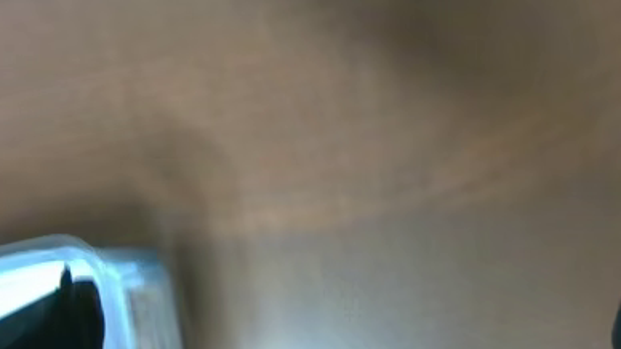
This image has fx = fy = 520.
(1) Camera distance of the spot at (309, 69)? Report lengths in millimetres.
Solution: Approximately 318 millimetres.
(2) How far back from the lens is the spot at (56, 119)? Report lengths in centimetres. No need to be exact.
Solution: About 34 centimetres.
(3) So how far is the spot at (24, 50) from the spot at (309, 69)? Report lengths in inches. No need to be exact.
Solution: About 7 inches, straight-line.
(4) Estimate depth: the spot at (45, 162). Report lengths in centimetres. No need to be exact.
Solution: I'd say 34 centimetres.
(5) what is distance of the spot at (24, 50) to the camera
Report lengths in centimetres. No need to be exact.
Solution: Roughly 35 centimetres.
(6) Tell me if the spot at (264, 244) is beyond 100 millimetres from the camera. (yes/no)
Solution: yes
